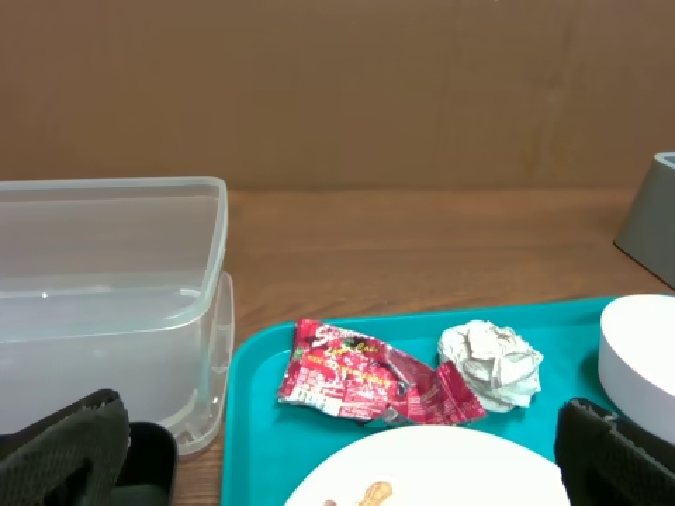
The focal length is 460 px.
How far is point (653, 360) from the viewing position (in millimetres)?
284

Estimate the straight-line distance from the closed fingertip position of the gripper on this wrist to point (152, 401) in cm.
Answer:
18.5

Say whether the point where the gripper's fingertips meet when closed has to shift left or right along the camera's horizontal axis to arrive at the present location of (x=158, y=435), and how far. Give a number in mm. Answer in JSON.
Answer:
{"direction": "left", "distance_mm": 93}

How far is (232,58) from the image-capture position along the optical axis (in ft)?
1.77

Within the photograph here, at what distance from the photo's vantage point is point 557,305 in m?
0.38

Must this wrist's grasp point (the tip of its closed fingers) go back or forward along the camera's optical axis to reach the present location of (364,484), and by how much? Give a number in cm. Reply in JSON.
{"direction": "forward", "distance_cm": 15.3}

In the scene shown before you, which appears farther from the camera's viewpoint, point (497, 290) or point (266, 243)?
point (266, 243)

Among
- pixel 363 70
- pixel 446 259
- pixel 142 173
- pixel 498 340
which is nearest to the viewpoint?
pixel 498 340

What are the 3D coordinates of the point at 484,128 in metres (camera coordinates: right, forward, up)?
(0.194, 0.600, 0.165)

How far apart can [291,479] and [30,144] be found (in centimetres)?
55.0

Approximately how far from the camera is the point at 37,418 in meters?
0.24

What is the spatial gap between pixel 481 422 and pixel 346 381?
0.09 metres

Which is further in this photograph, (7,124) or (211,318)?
(7,124)

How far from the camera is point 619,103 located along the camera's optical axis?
23.45 inches

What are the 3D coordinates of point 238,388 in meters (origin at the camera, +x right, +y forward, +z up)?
(-0.065, 0.301, -0.089)

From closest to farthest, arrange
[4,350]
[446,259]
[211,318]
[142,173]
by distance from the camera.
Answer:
[4,350]
[211,318]
[446,259]
[142,173]

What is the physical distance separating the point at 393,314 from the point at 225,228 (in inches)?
6.57

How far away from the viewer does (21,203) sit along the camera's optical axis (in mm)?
356

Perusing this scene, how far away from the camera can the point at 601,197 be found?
62.8 cm

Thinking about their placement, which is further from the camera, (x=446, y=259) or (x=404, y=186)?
(x=404, y=186)

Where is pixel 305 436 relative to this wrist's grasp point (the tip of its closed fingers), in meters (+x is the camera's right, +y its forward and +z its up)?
(-0.020, 0.188, -0.080)

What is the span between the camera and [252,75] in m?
0.55

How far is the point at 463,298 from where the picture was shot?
41.7 centimetres

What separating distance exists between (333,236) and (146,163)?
277 mm

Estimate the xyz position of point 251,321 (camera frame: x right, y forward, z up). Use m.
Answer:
(-0.072, 0.384, -0.057)

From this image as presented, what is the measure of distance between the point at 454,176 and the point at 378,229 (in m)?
0.17

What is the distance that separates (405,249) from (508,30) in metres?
0.30
